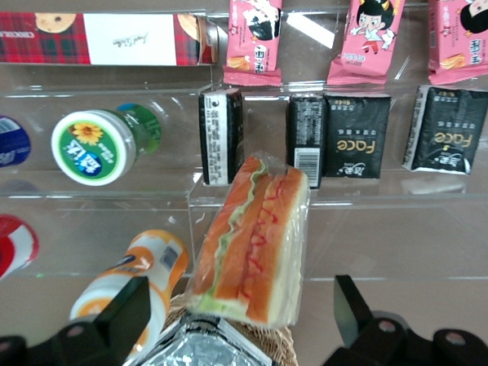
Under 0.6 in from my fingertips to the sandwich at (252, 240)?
nope

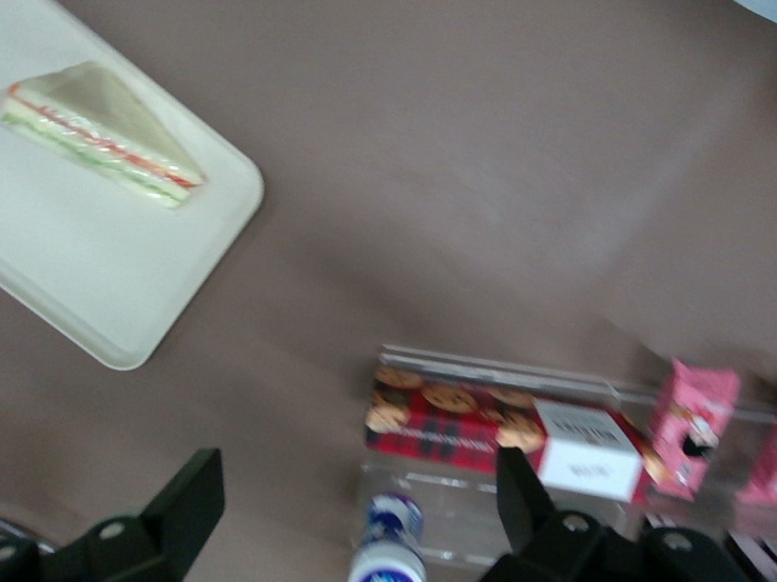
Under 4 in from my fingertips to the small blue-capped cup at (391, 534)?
nope

